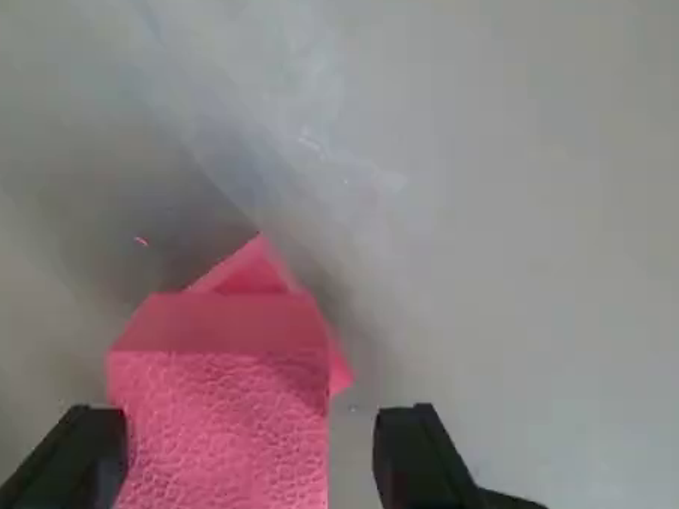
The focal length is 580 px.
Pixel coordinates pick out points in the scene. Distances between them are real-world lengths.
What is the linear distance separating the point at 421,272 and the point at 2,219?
7.66 inches

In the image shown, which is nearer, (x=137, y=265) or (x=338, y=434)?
(x=137, y=265)

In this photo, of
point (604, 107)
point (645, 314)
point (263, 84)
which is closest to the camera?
point (263, 84)

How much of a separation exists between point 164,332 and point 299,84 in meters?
0.139

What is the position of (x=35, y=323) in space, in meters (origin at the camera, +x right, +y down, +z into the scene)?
(-0.142, 0.032, 0.260)

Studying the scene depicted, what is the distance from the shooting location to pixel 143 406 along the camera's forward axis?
0.486 ft

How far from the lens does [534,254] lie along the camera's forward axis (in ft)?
0.935

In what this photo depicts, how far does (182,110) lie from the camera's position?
0.252 meters

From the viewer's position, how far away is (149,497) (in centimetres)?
15.2

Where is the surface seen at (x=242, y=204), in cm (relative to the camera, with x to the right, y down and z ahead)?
(-4.5, -2.3, 26.3)

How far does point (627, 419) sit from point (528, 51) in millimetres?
189

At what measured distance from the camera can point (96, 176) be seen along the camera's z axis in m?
0.252

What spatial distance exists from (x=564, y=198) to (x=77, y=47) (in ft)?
0.763

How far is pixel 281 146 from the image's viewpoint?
0.856 feet

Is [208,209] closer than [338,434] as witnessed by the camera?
Yes

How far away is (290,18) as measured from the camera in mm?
252

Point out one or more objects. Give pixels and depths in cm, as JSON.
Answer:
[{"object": "red block", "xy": [227, 427], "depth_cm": 15.1}]

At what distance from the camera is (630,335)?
0.299 m
